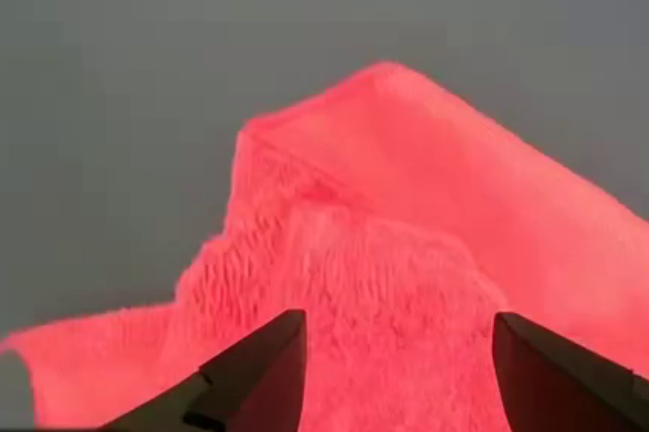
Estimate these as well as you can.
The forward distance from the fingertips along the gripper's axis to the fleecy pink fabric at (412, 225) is 8.5 centimeters.
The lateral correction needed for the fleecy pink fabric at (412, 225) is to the right.
